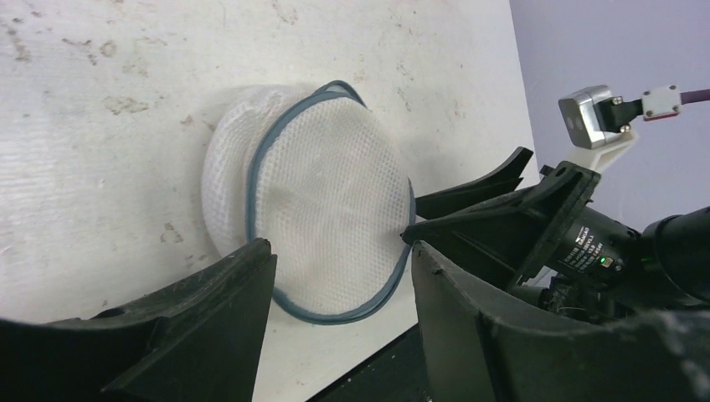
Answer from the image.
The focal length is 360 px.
### What distance is pixel (280, 384) from the camera at?
A) 26 centimetres
B) 18 centimetres
A) 26 centimetres

### distance from camera to pixel (643, 220)?
A) 95 centimetres
B) 60 centimetres
B) 60 centimetres

### Report the depth value at pixel (202, 185).
A) 11 centimetres
B) 22 centimetres
B) 22 centimetres

### From pixel (99, 121), how far is pixel (202, 185)?
A) 6 centimetres
B) 3 centimetres
A) 6 centimetres

